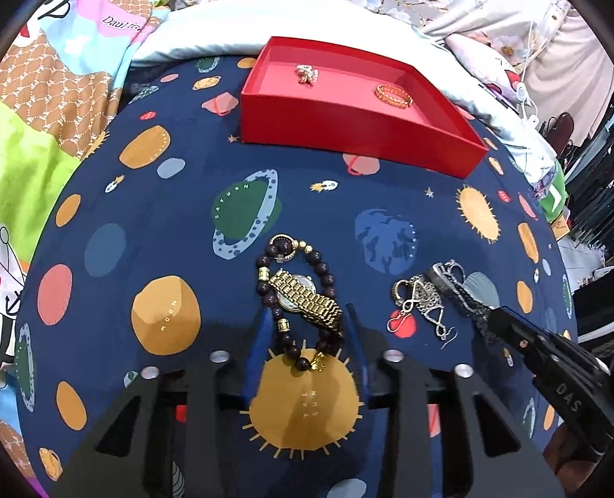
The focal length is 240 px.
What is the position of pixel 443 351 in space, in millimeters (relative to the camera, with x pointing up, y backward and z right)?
(-70, -134, 93)

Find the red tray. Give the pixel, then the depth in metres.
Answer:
[344,120], 0.166 metres

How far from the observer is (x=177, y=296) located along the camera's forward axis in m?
0.123

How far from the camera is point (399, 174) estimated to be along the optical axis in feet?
0.658

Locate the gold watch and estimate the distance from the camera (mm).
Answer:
(305, 299), 131 mm

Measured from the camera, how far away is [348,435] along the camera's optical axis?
10.3 cm

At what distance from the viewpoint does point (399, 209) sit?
18.0cm

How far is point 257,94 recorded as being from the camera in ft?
0.472

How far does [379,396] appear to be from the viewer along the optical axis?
0.063 m

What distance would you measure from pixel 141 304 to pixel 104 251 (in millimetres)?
53

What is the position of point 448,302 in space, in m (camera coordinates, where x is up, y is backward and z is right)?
(-0.039, -0.151, 0.104)

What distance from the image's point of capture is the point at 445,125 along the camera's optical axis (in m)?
0.240

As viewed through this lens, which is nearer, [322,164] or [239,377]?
[239,377]

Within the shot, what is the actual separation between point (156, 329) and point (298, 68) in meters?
0.355

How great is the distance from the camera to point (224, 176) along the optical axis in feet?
0.546

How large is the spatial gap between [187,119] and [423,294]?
26.3 cm

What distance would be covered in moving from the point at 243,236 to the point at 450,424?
144mm

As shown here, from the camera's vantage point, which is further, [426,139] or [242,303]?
[426,139]

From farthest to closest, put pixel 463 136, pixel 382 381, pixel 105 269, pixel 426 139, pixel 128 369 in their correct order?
pixel 463 136
pixel 426 139
pixel 105 269
pixel 128 369
pixel 382 381
